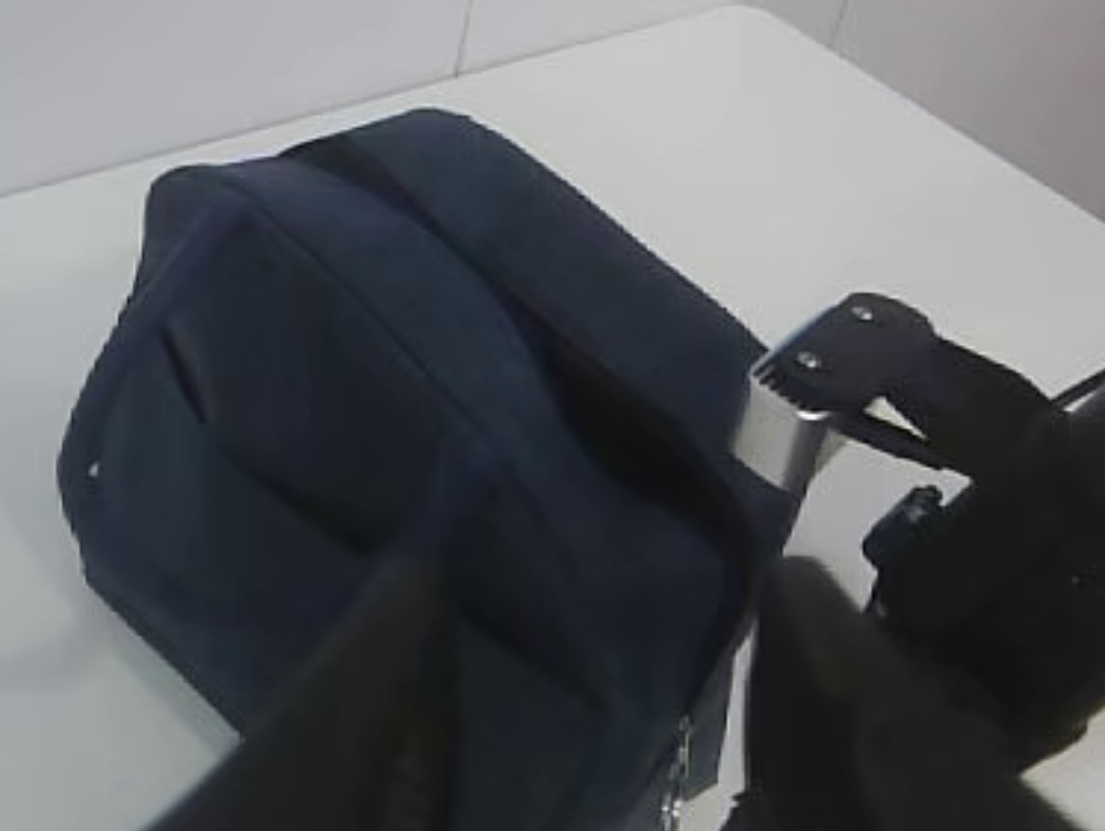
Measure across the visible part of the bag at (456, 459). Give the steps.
Real size ≈ 20.6 cm
Opposite edges: (212, 702), (656, 261)
Size in the image = √((656 − 212)² + (702 − 261)²) = 626 px
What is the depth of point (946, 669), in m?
0.413
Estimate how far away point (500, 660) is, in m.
0.400
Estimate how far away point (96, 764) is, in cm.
47.4
